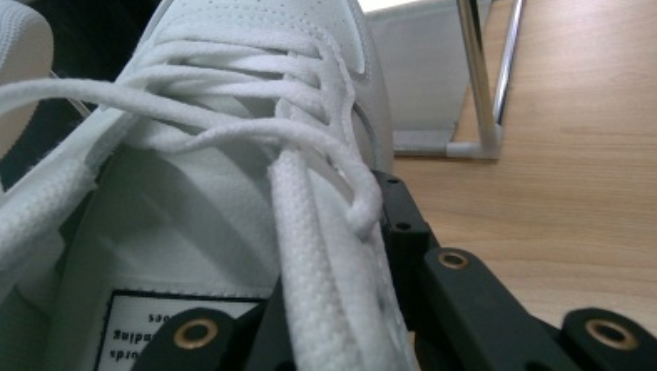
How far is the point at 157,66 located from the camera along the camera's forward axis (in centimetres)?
9.5

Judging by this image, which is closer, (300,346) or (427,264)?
(300,346)

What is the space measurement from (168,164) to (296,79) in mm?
42

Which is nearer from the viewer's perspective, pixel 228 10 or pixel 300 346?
pixel 300 346

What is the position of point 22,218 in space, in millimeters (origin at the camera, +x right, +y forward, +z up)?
(-59, 70, -6)

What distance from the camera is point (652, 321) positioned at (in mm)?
160

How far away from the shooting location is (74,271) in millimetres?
93

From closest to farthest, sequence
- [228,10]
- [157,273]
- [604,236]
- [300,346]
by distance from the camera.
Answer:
[300,346], [157,273], [228,10], [604,236]

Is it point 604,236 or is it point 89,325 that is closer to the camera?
point 89,325

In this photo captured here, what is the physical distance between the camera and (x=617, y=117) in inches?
9.37

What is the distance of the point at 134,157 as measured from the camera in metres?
0.097

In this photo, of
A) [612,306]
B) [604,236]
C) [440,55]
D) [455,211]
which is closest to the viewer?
[612,306]

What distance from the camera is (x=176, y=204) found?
0.096 m

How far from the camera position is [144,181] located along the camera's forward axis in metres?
0.097

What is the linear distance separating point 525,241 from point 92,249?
20.7 cm

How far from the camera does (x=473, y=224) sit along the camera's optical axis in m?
0.225

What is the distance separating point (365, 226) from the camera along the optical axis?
71 millimetres

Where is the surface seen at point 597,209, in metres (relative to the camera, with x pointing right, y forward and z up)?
(0.151, 0.202, -0.014)

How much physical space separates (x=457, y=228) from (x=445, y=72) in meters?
0.178

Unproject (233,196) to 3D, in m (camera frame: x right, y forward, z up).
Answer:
(-0.025, 0.097, -0.003)

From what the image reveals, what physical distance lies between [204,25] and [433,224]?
0.180 meters
